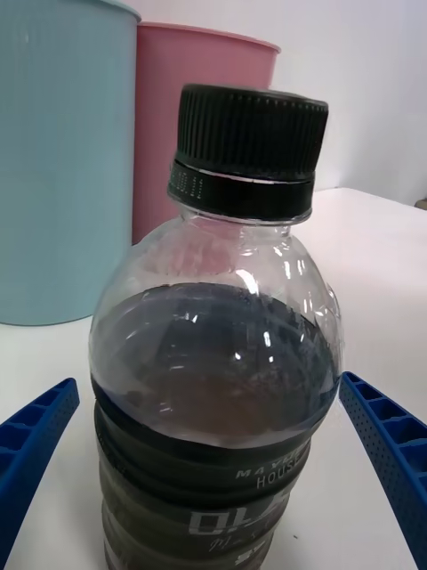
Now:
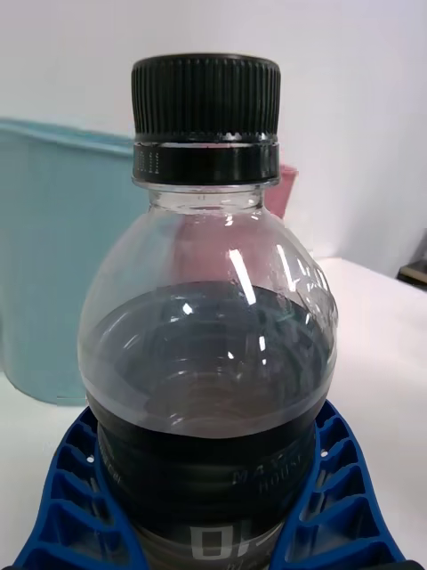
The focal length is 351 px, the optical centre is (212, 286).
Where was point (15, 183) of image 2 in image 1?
out of view
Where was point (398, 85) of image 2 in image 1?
out of view
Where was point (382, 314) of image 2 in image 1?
[392, 235]
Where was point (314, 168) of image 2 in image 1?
[311, 76]
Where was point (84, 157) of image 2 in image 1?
out of view
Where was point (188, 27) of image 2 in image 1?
out of view
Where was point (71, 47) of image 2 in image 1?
out of view
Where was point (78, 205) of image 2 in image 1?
out of view
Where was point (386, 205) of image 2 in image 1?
[398, 126]
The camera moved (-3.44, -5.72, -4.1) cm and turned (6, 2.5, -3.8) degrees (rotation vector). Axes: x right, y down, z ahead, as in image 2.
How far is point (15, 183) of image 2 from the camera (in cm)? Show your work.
Match in image 1: out of view, so can't triangulate
Depth by eye ≈ 22.8 cm
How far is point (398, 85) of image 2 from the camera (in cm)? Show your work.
Match in image 1: out of view, so can't triangulate
Depth by eye ≈ 76.5 cm
